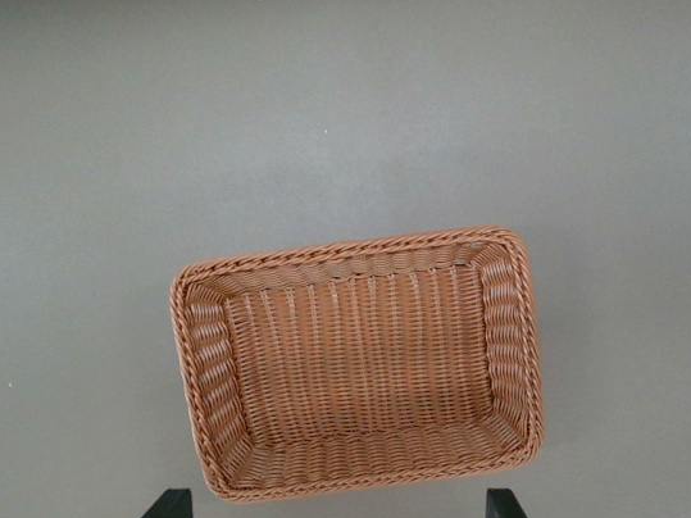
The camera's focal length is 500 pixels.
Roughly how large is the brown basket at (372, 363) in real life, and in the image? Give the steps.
Physical size ≈ 33.7 cm
Edge pixels: (185, 386), (535, 342)
Size in pixels = √((535 - 185)² + (386 - 342)²) = 353 px
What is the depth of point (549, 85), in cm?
51.1
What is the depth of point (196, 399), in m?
0.479
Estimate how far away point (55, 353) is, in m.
0.532
